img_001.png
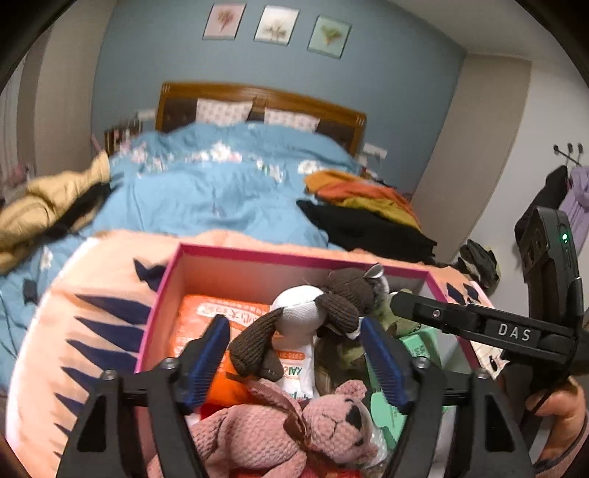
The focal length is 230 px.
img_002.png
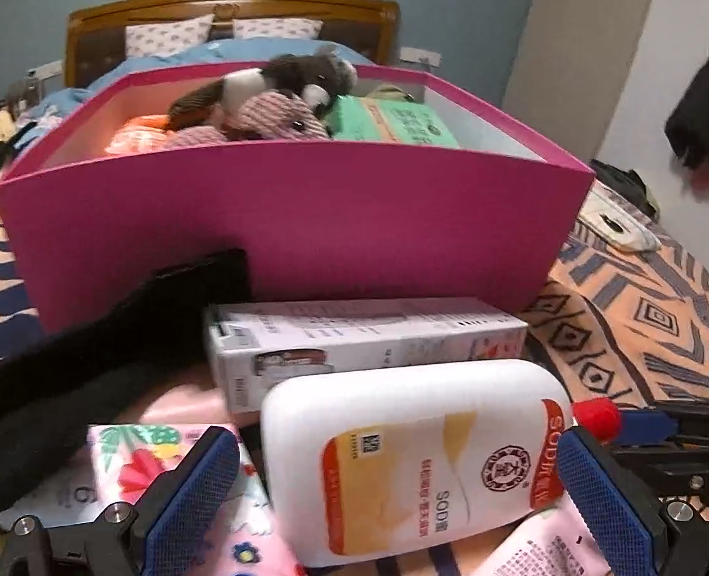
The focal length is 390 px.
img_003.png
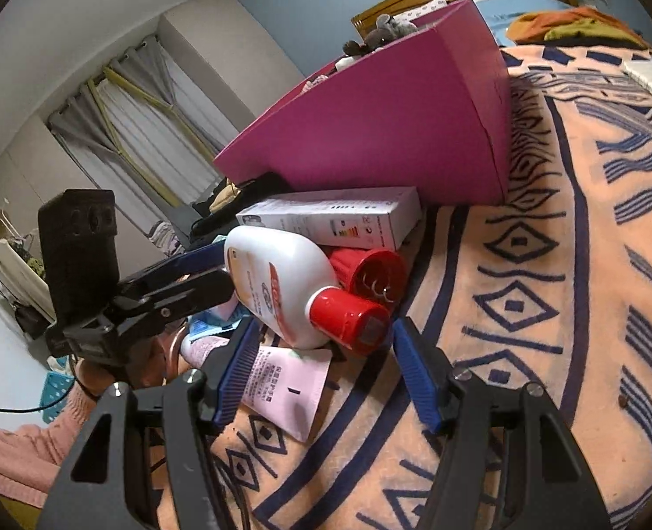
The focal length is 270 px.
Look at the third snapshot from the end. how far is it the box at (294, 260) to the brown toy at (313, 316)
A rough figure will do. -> ~64mm
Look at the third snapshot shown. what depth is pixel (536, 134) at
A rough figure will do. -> ~135mm
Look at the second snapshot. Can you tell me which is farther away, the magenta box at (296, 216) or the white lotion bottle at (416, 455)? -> The magenta box
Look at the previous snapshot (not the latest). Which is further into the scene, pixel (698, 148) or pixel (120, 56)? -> Pixel (120, 56)
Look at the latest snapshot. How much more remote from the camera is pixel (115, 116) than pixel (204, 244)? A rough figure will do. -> ~1312mm
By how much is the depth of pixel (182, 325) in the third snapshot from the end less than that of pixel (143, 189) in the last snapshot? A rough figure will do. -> 1775mm
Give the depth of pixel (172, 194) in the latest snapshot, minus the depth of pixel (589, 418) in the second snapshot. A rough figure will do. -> 1986mm
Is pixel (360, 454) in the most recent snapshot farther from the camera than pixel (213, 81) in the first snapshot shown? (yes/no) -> No
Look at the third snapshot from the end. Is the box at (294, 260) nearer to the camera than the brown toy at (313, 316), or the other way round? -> The brown toy
